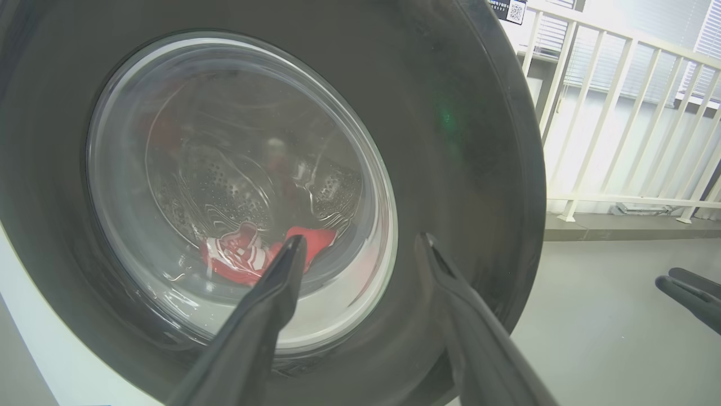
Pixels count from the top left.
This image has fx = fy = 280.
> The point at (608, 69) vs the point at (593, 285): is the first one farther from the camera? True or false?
true
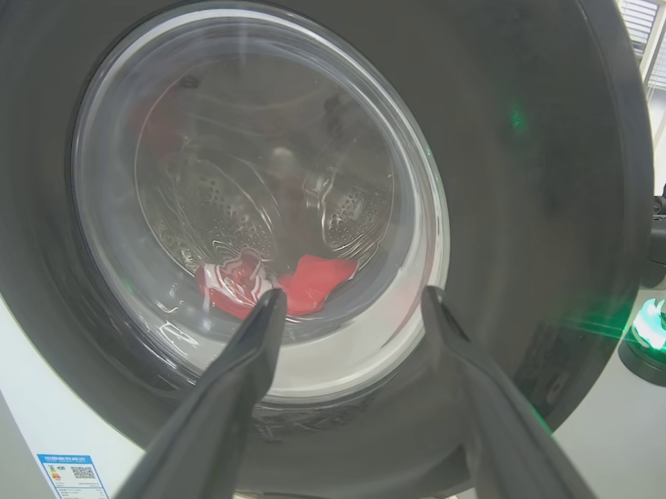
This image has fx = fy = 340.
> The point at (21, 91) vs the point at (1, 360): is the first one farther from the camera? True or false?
false
